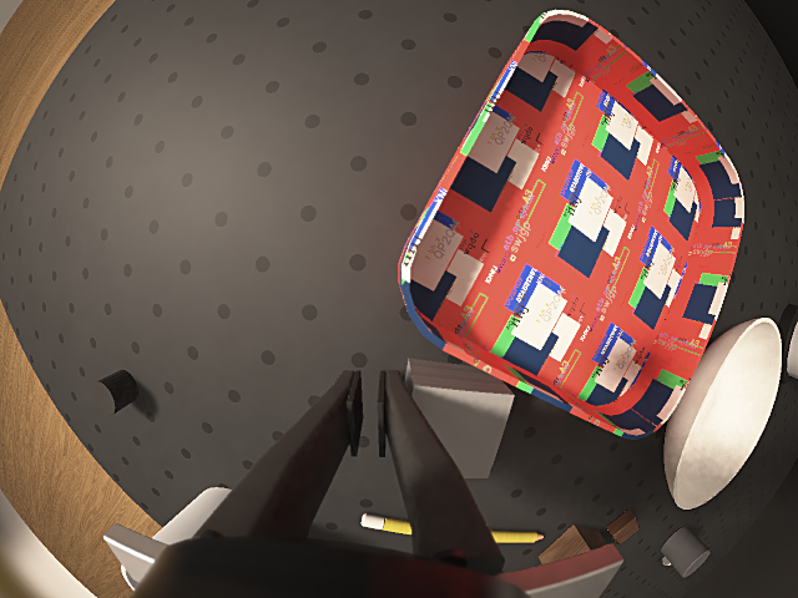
Q1. how much the gripper must go left-right, up-down and front-back for touching the cylinder located at column 671, row 543, in millimetres? Format: JSON Use signs: + is right and up and forward.
A1. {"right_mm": 315, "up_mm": -235, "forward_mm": 14}

Q2. Tell me the sideways offset of the block located at column 461, row 410 relative to the end effector. (in millimetres) Format: JSON Use signs: + is right.
A2. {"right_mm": 38}

Q3. Estimate how much forward motion is left before the fingertips come level with the bowl located at column 722, row 411. (in millimetres) Format: JSON
A3. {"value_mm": 16}

Q4. Camera view: the block located at column 624, row 526 left or right of the gripper? Format: JSON
A4. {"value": "right"}

Q5. The cap located at column 115, row 391 closer than 340mm to the fingertips? Format: JSON
A5. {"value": true}

Q6. What's the spacing between the jaw tips and the pen located at column 404, row 527, in millimetres? Format: JSON
A6. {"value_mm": 105}

